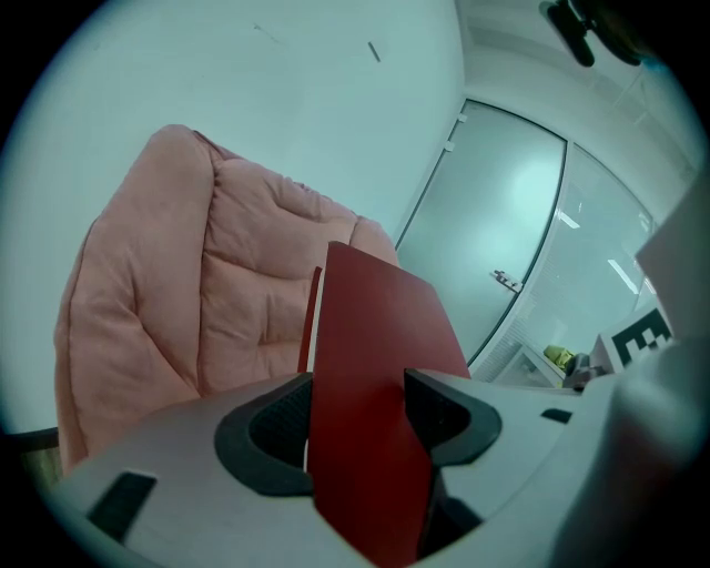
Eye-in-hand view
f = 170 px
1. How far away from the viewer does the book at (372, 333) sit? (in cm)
about 10.9 centimetres
